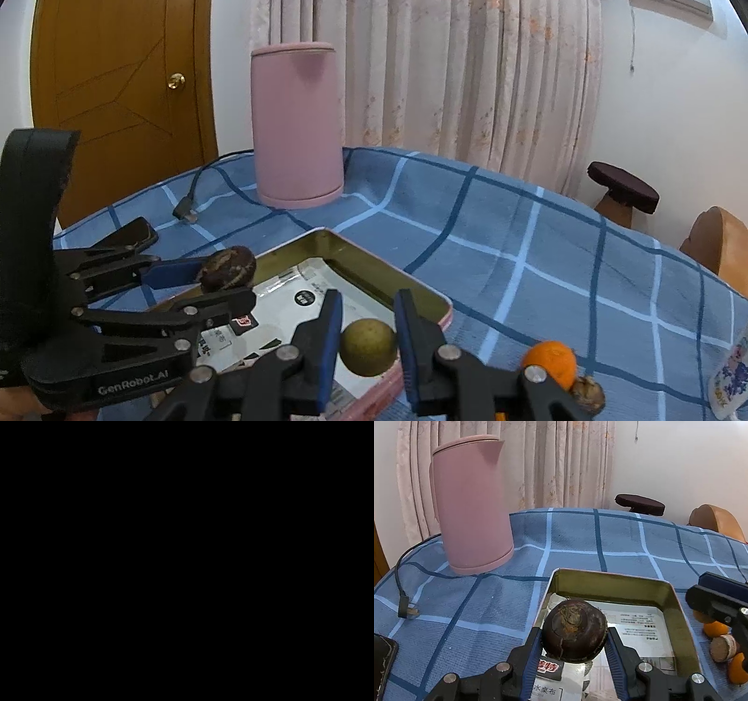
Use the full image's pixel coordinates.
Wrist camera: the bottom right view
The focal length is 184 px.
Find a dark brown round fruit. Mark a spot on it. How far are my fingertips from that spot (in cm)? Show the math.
Where the fingertips would meet: pixel (571, 632), depth ≈ 13.1 cm
Dark brown round fruit: pixel (574, 630), depth ≈ 10.3 cm
Ahead = object depth - fingertip depth = 10.3 - 13.1 = -2.8 cm
Right of the fingertips ≈ 0.2 cm
Down from the fingertips ≈ -0.9 cm
Total distance = √(ahead² + right² + down²) = √((-2.8)² + 0.2² + (-0.9)²) = 2.9 cm
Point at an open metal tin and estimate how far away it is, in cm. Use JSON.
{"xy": [679, 606], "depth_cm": 17.4}
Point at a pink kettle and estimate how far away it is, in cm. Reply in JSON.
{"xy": [472, 505], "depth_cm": 22.5}
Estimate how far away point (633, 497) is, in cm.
198.5
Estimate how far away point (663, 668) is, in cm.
16.1
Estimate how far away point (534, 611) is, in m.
0.22
